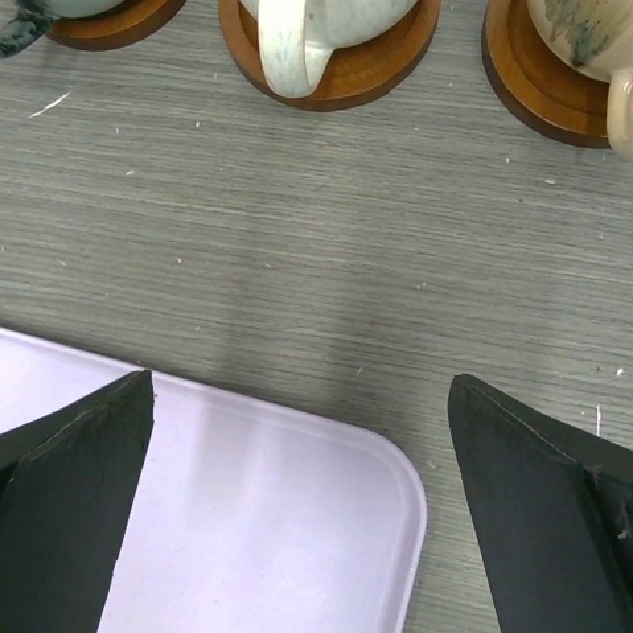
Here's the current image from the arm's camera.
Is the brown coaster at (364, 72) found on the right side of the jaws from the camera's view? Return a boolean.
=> True
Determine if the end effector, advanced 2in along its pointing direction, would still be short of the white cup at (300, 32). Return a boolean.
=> True
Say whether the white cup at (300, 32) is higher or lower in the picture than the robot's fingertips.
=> Higher.
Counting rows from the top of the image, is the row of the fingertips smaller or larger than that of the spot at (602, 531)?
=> Smaller.
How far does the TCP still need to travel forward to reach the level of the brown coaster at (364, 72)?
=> 16.4cm.
